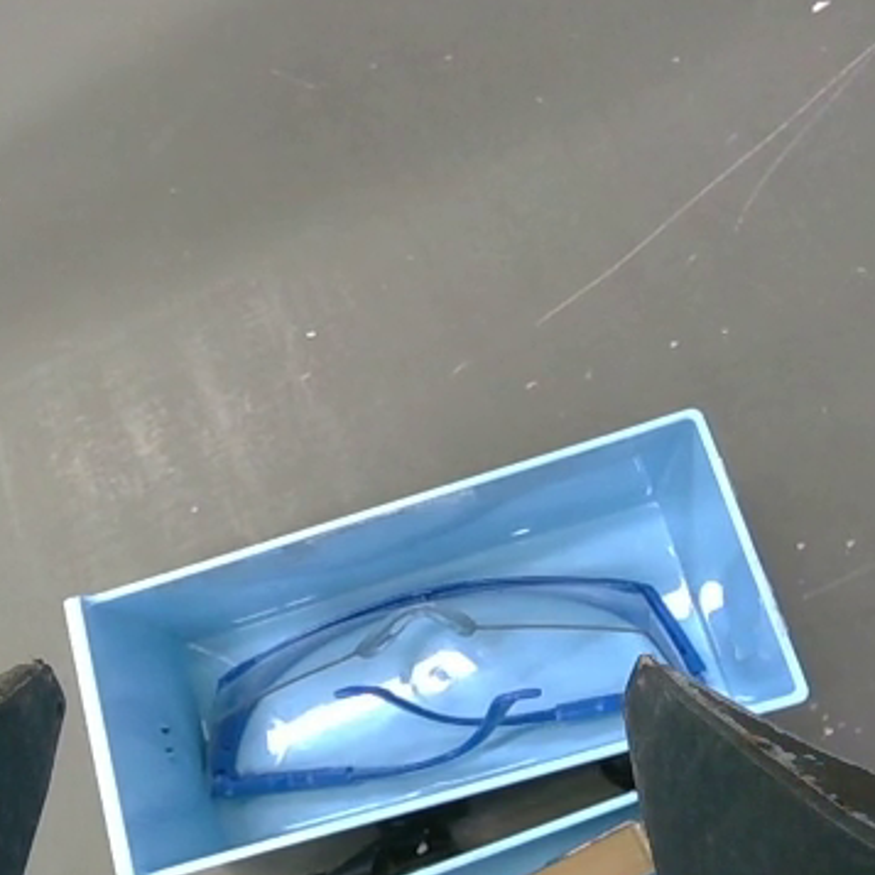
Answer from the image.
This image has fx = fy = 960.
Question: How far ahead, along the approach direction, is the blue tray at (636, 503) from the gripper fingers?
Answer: 12.0 cm

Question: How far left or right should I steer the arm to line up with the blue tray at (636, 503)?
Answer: 8.6 cm right

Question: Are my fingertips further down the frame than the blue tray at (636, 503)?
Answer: yes

